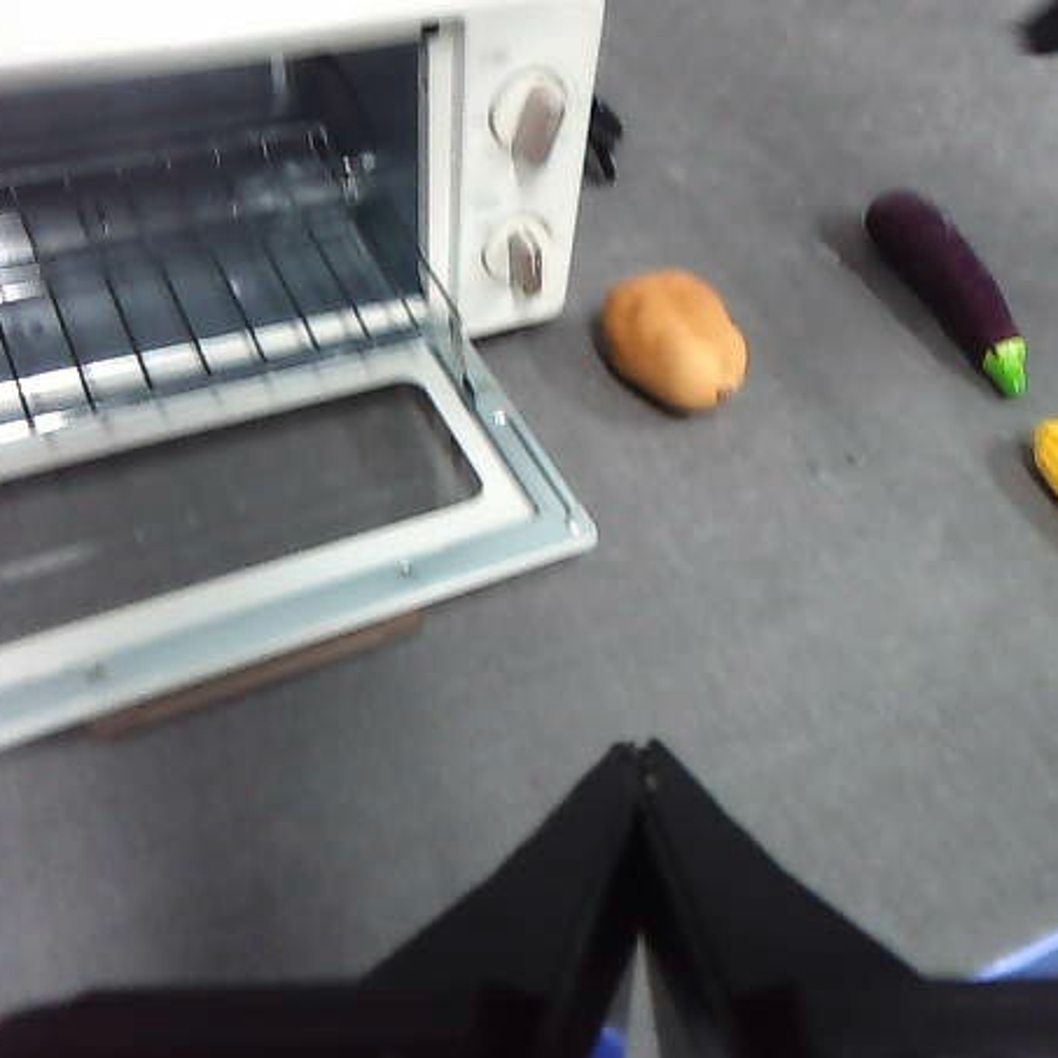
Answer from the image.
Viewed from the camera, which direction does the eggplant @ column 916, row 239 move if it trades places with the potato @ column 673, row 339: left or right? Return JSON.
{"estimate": "left"}

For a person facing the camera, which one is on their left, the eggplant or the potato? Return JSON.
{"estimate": "the eggplant"}

